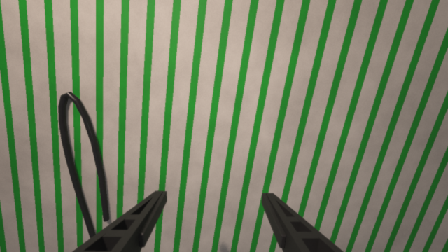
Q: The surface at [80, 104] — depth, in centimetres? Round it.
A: 16 cm
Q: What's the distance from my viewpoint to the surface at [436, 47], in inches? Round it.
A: 6 in
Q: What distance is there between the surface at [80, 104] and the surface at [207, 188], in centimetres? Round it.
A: 15 cm
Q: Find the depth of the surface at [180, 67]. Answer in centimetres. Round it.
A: 16 cm
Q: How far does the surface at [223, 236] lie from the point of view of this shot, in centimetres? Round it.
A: 20 cm
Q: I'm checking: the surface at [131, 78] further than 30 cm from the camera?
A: no
